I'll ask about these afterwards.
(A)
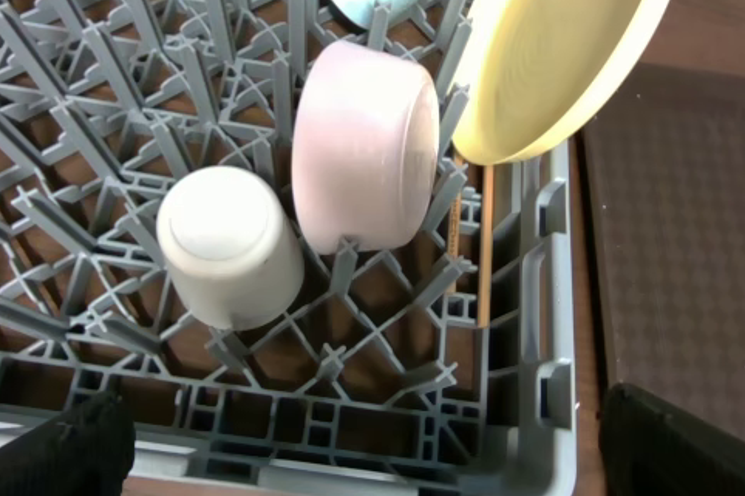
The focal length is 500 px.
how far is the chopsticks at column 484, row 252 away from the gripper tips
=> About 25.6cm from the chopsticks at column 484, row 252.
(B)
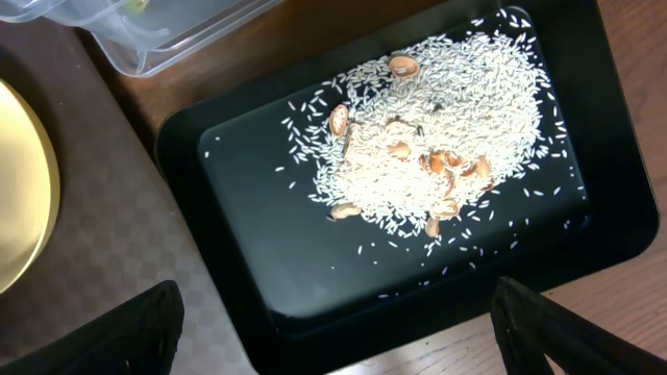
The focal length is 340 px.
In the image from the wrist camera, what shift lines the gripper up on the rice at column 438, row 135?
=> 7.3cm to the right and 0.6cm up should do it.
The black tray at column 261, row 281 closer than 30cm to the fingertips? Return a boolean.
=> True
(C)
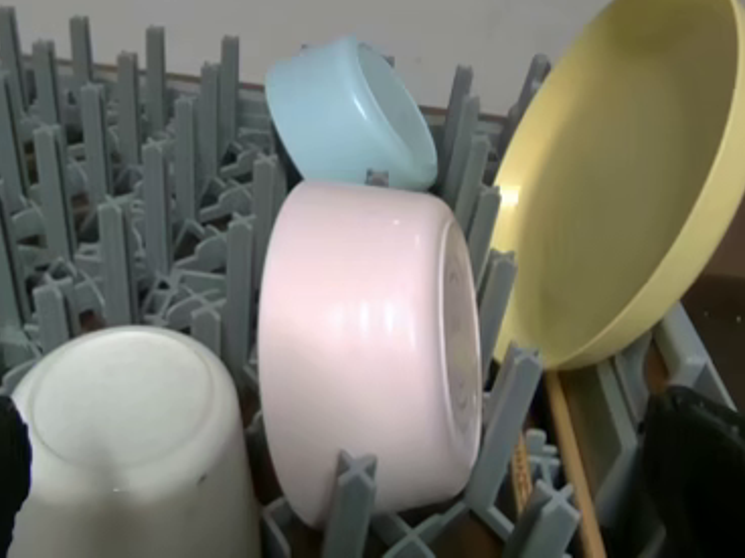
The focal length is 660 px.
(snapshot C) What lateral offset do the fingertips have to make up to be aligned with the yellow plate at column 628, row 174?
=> Roughly 13.3cm to the right for the yellow plate at column 628, row 174.
